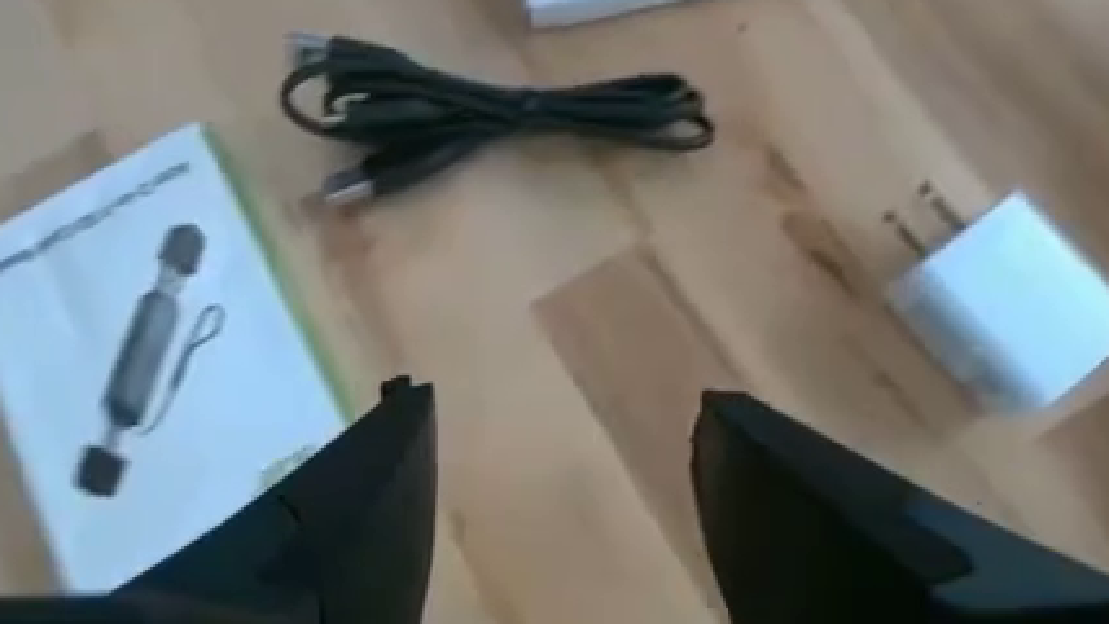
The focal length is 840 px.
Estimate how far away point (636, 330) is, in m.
0.234
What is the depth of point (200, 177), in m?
0.239
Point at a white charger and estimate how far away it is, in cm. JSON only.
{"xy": [1011, 306], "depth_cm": 20.3}
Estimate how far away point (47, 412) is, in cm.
22.3
